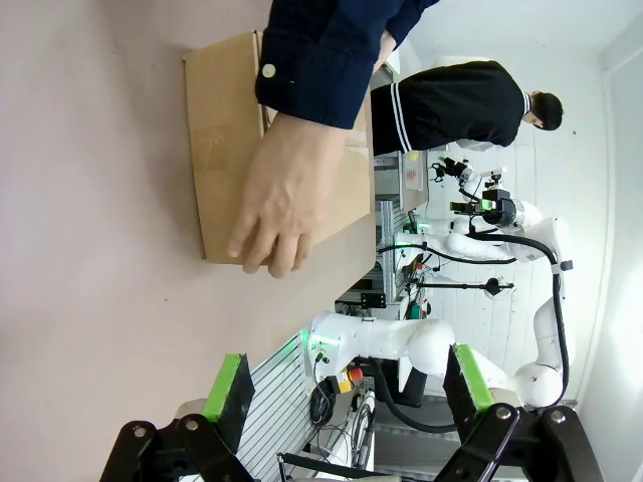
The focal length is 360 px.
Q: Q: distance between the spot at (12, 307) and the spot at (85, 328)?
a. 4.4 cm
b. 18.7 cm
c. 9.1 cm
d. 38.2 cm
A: c
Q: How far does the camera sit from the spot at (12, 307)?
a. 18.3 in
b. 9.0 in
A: b
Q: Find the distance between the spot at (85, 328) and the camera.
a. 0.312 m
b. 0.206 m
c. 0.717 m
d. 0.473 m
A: a
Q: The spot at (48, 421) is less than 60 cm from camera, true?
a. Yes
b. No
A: a
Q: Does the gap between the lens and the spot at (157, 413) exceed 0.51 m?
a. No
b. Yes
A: a
